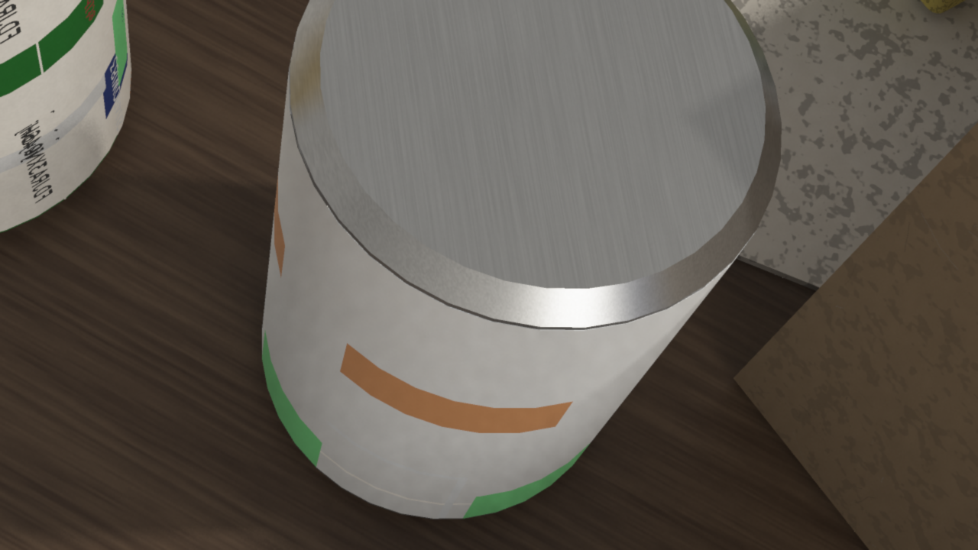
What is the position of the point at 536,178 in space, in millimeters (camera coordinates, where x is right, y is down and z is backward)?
(7, -14, -203)

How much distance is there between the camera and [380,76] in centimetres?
20.5

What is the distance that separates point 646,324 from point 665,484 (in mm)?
107

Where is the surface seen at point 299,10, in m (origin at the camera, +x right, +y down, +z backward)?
(-0.044, -0.062, -0.338)

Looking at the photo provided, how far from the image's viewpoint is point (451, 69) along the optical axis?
0.21 m

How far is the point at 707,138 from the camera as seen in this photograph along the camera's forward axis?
21.1cm

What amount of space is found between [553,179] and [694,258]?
0.02 meters

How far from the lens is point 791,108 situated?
0.35 meters

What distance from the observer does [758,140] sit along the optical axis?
0.21 metres

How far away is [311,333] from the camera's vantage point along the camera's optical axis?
24.0 cm

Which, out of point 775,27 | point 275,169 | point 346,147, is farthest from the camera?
point 775,27

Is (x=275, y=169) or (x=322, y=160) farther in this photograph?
(x=275, y=169)

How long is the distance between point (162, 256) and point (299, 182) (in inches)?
4.16

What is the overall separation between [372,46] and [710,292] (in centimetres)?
14.2

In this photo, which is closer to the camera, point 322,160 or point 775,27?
point 322,160

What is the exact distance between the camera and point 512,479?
269 millimetres

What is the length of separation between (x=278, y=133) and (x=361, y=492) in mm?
87

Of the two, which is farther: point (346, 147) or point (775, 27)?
point (775, 27)

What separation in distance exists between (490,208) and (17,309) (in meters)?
0.14

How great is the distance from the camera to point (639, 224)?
20.3 centimetres

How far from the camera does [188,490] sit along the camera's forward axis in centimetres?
28.7

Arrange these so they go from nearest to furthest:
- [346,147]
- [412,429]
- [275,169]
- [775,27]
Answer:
[346,147], [412,429], [275,169], [775,27]

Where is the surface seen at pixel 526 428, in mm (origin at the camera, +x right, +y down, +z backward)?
(6, 25, -239)
